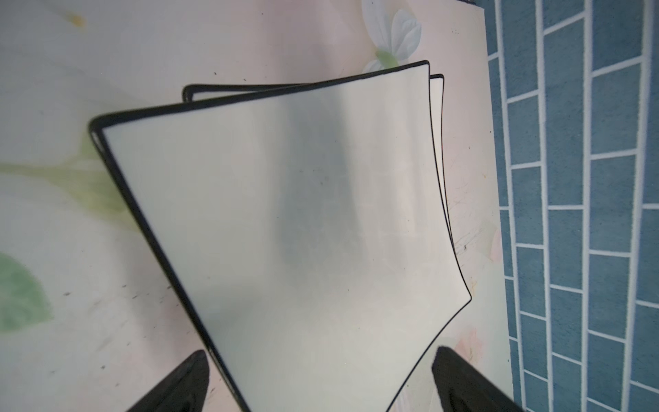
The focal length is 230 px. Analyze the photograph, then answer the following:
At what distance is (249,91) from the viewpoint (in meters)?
0.14

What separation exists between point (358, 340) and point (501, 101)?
1.287 feet

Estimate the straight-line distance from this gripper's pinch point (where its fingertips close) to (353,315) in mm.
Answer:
79

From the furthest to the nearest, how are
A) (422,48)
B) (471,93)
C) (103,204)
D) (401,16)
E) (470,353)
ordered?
(470,353)
(471,93)
(422,48)
(401,16)
(103,204)

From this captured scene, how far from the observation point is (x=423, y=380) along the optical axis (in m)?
0.26

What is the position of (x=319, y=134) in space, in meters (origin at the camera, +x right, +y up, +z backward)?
(-0.001, 0.050, -0.138)

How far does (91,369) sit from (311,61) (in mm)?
200

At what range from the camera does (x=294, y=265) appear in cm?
14.0

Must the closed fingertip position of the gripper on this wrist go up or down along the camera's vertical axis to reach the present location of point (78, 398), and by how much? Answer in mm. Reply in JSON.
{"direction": "down", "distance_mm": 19}

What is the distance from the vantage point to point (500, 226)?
40.0cm

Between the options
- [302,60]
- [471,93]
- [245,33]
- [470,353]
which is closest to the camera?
[245,33]

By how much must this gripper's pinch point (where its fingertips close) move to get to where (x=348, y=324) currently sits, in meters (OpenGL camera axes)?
(0.021, -0.016, -0.072)

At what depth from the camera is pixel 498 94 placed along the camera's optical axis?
0.35m

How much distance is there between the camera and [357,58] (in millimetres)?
185

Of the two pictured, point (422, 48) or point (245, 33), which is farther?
point (422, 48)

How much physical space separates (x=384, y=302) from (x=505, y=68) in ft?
1.22

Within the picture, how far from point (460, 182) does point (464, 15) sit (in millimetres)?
187

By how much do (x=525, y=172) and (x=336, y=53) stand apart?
352 mm

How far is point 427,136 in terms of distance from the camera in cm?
19.8

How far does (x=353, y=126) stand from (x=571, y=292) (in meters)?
0.45

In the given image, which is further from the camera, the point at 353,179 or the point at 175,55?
the point at 353,179

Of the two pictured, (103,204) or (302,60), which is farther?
(302,60)

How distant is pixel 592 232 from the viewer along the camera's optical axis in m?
0.32

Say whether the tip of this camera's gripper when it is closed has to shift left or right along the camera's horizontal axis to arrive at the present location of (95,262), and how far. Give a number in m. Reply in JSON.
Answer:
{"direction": "left", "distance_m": 0.098}

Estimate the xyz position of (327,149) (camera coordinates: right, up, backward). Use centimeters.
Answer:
(0.4, 4.3, -14.3)

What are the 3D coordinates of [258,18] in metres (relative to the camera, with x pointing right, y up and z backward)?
(-0.037, 0.116, -0.138)

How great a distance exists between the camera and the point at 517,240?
1.271 ft
